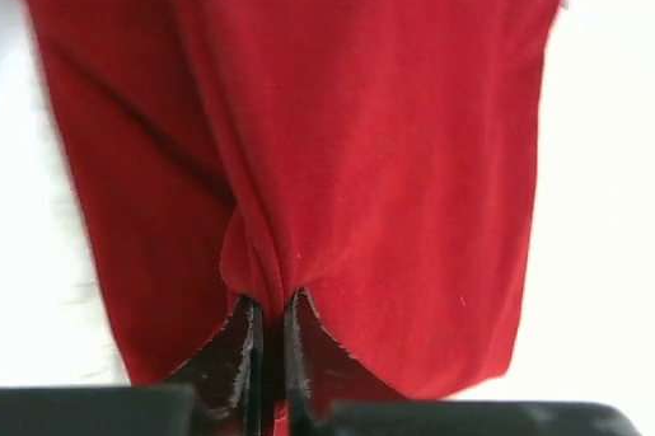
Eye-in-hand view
<question>you're the gripper. is the red cloth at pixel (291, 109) less than 40 mm from your fingertips? Format: JSON</question>
<answer>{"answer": false}</answer>
